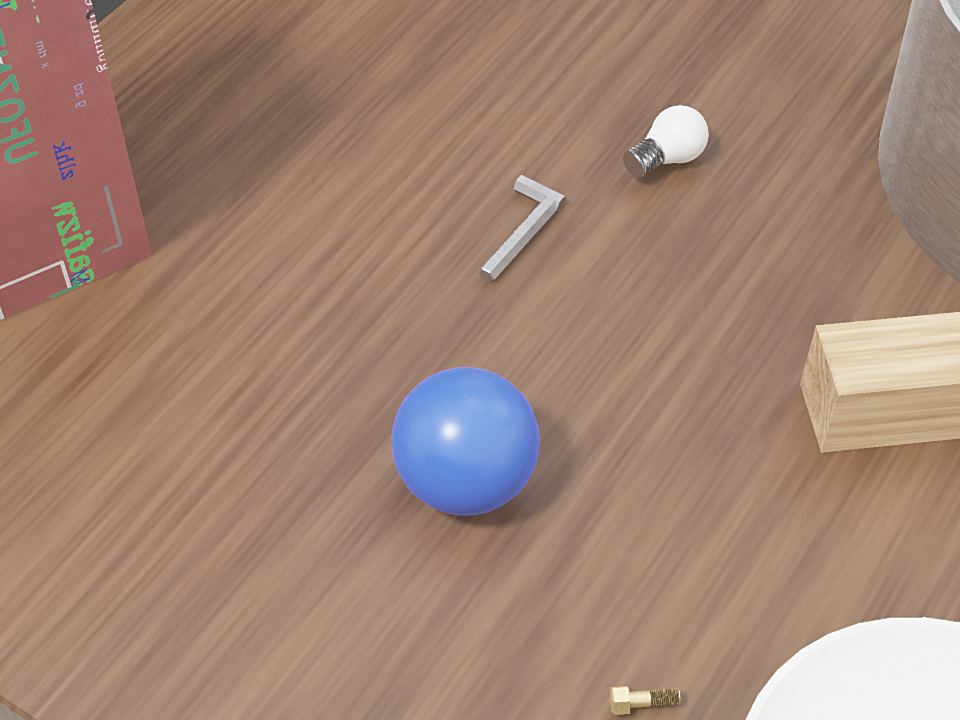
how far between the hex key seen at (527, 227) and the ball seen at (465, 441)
Around 155 mm
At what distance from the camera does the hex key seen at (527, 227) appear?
Around 710 mm
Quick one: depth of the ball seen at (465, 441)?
Around 585 mm
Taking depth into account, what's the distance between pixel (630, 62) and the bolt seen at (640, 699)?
Around 344 mm
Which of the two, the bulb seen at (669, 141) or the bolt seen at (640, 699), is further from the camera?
The bulb
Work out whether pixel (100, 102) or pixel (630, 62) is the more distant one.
Pixel (630, 62)
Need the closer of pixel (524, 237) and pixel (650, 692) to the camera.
Pixel (650, 692)
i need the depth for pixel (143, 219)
Around 689 mm
